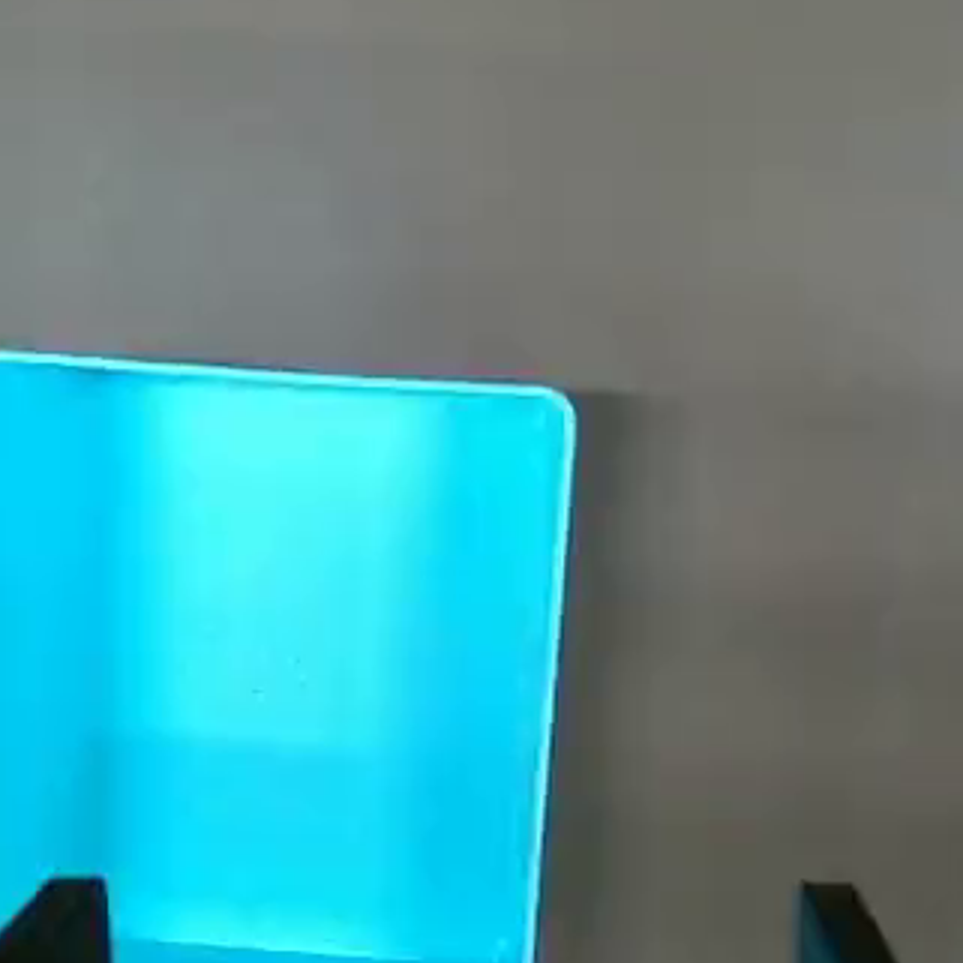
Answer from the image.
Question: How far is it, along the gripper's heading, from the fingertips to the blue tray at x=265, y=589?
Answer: about 415 millimeters

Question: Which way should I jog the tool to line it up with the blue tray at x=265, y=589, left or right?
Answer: left

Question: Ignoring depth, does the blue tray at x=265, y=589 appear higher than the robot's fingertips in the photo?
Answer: yes

